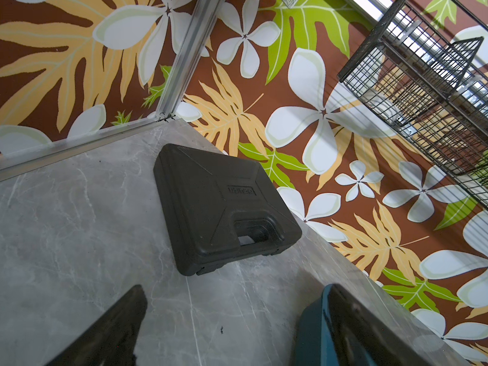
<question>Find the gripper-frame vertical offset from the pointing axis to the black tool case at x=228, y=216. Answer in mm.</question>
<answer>down 85 mm</answer>
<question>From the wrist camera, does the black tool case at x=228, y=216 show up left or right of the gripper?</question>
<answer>left</answer>
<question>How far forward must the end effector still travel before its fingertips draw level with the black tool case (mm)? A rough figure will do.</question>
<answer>175 mm</answer>
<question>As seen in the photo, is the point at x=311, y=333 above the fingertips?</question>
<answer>no</answer>
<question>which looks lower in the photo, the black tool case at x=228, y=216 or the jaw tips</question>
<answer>the jaw tips</answer>
